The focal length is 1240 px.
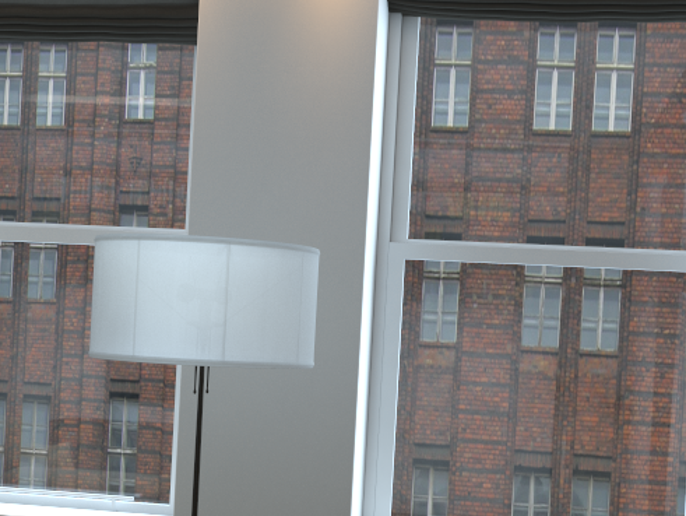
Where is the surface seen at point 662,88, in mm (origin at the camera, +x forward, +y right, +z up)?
(4954, 1265, 665)

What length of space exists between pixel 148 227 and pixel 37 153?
0.59 meters

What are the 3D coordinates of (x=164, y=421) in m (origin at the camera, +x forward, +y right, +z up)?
(5.14, -0.75, -0.68)

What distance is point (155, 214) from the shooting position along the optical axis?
524cm

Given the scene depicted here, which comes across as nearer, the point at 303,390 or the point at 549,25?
the point at 303,390

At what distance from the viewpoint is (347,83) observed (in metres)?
4.77

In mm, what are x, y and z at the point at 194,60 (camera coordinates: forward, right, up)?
(5241, -616, 816)

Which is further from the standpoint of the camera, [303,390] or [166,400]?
[166,400]

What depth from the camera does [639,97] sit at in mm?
4965

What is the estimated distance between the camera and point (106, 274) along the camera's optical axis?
3663 millimetres

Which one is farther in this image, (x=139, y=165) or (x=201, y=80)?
(x=139, y=165)

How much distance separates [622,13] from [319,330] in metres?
1.70

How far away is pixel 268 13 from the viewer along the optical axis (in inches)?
190

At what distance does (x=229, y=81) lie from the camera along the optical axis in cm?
484

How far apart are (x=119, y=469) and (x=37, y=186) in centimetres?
125

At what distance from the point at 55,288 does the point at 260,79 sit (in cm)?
128

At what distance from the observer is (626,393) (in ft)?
15.9

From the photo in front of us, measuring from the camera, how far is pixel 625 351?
487cm

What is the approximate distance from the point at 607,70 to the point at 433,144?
29.3 inches

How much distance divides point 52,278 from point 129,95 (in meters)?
0.84

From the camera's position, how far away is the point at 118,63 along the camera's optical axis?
209 inches
